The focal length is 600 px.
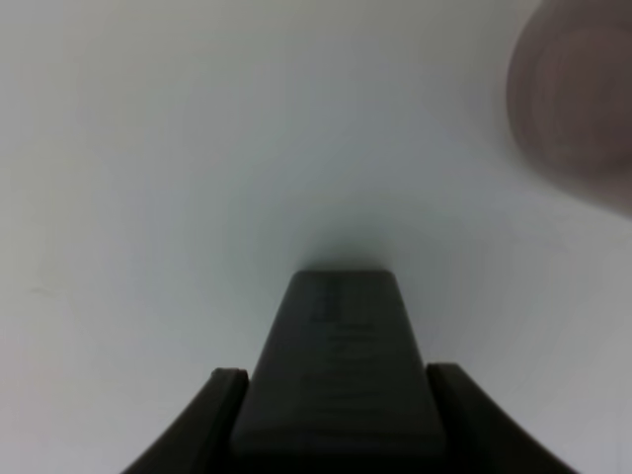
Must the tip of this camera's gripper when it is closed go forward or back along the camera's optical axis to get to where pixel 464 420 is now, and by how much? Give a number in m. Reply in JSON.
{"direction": "back", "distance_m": 0.028}

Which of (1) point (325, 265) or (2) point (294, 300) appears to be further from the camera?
(1) point (325, 265)

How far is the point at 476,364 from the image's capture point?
17.5 cm

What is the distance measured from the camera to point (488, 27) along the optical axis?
0.157 metres

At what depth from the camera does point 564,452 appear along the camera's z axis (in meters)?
0.179

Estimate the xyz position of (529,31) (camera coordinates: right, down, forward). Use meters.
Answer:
(0.054, -0.054, 0.157)

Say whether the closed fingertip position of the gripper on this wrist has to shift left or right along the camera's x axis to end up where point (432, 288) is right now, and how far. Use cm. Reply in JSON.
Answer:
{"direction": "right", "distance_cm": 2.8}

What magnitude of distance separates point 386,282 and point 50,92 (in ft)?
0.338

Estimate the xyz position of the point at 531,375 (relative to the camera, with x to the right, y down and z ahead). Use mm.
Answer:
(61, 39, 175)

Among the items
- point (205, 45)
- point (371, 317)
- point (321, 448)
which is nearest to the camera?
point (321, 448)

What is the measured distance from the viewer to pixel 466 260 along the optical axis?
0.554 ft

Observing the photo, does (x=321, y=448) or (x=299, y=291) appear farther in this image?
(x=299, y=291)

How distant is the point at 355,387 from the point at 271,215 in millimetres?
80

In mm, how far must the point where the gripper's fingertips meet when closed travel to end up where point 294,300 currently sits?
26

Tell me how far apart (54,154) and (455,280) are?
116 mm

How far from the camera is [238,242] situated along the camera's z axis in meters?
0.169

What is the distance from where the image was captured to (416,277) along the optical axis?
0.170 metres

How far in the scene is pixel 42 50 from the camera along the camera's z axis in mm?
160

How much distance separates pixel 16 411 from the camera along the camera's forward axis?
179mm

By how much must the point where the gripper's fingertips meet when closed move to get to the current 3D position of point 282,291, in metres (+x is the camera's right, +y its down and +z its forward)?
(-0.014, -0.015, 0.048)

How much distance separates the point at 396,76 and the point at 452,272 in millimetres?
56

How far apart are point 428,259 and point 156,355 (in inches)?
3.28

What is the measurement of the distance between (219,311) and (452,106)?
8.6cm

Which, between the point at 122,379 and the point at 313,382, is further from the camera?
the point at 122,379

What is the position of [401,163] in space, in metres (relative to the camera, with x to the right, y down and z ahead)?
(0.022, -0.021, 0.164)

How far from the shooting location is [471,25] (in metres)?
0.157

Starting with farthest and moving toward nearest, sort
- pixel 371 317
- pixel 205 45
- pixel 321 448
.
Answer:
1. pixel 205 45
2. pixel 371 317
3. pixel 321 448
